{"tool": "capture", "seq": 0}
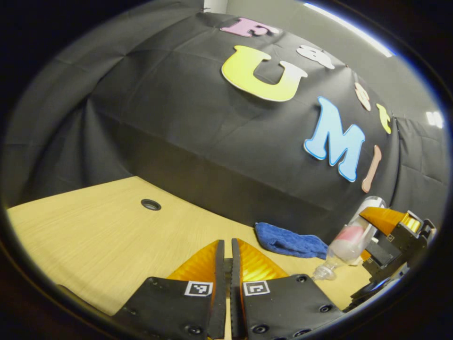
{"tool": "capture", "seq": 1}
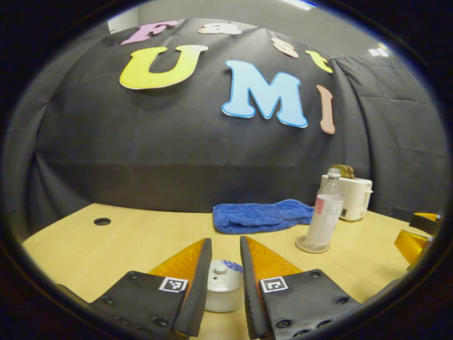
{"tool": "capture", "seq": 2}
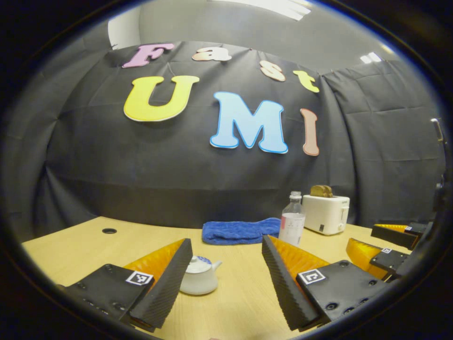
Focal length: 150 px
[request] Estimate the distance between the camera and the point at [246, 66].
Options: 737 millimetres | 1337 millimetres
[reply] 737 millimetres
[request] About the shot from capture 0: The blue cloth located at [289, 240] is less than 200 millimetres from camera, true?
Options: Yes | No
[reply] No
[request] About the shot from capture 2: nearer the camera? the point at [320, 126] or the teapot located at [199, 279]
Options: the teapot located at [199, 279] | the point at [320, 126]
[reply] the teapot located at [199, 279]
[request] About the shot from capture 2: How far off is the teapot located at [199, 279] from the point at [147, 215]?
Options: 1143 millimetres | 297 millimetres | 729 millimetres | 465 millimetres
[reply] 465 millimetres
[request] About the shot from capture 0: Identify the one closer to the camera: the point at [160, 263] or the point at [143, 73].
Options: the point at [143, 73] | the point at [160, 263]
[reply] the point at [160, 263]
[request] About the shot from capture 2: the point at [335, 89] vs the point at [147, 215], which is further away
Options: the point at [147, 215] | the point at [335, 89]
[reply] the point at [335, 89]
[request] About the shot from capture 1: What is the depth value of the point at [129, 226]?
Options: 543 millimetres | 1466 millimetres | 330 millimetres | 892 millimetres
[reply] 330 millimetres
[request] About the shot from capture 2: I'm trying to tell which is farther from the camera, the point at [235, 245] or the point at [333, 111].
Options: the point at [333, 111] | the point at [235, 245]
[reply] the point at [333, 111]
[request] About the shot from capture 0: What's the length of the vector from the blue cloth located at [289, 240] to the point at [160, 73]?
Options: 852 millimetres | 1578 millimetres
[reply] 852 millimetres
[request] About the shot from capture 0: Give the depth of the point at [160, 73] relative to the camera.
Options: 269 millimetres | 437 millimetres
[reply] 437 millimetres
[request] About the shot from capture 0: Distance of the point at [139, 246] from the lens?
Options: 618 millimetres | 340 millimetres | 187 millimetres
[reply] 187 millimetres
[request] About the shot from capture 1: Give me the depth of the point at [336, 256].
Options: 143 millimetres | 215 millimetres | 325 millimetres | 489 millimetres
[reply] 215 millimetres
